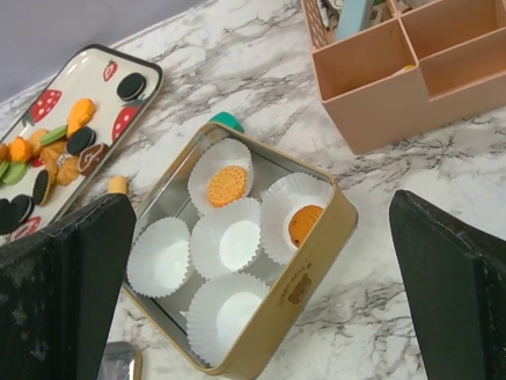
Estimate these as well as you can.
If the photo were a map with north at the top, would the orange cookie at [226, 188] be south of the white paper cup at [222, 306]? no
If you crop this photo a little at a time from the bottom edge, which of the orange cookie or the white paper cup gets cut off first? the white paper cup
